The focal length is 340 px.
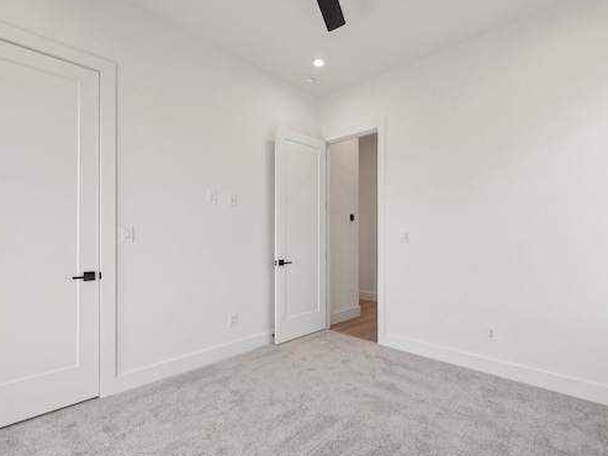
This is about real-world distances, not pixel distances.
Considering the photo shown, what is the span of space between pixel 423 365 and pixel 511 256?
116 cm

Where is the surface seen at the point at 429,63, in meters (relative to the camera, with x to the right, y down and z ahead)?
(1.17, -1.52, 3.08)

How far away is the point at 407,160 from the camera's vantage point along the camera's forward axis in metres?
3.22

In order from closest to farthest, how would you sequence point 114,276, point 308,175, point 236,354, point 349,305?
1. point 114,276
2. point 236,354
3. point 308,175
4. point 349,305

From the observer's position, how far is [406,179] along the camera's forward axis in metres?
3.23

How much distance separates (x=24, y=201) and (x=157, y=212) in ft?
2.60

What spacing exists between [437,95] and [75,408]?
3.68 metres

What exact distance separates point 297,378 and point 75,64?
272cm

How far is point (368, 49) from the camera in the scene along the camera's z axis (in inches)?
119

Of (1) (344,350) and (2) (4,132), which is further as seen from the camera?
(1) (344,350)

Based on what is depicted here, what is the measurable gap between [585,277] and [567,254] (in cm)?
19

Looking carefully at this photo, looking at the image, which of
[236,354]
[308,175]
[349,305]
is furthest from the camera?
[349,305]

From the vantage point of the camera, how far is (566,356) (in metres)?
2.31

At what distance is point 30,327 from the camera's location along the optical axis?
2.16 m

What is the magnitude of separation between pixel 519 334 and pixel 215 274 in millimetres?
2563

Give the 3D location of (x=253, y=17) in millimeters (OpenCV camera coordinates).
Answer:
(-383, -1622, 2642)

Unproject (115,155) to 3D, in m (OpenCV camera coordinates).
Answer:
(-1.34, -0.51, 2.48)

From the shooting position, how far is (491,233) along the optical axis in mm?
2678

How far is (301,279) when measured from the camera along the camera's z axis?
3.71 meters

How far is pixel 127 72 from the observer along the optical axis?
2580mm

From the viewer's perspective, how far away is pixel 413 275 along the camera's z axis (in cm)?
317

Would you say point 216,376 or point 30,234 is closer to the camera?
point 30,234

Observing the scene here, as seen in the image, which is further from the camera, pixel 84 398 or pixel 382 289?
pixel 382 289
